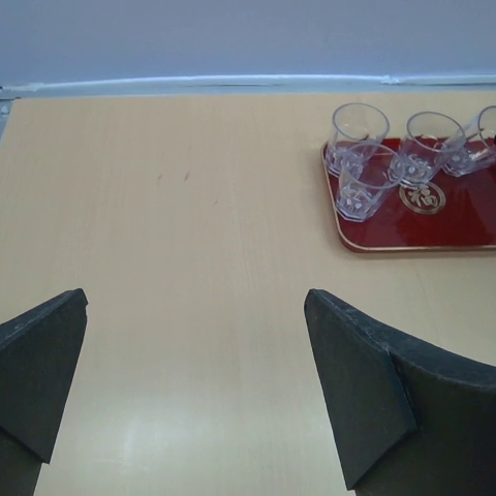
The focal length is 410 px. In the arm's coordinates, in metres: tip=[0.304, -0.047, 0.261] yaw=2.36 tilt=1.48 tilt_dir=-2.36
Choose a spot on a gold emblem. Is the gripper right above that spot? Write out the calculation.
Gold emblem: at (426, 200)
Going straight down, the gripper lands at: (206, 429)
Offset right in the image ~ 0.265 m
Offset up in the image ~ 0.251 m
Image right, in the arm's axes = (cos(yaw), sin(yaw)) = (cos(2.36), sin(2.36)) = (-0.710, 0.704)
Image up, in the arm's axes = (-sin(yaw), cos(yaw)) = (-0.704, -0.710)
Move = offset right * image right + offset up * image up = 0.265 * (-0.710, 0.704) + 0.251 * (-0.704, -0.710) = (-0.365, 0.008) m
Target = tip + move = (0.304, -0.047) + (-0.365, 0.008) = (-0.061, -0.039) m
Length of the move = sqrt((-0.365)**2 + 0.008**2) = 0.365 m
Lined up (within 0.02 m)? 0.365 >= 0.02, so no
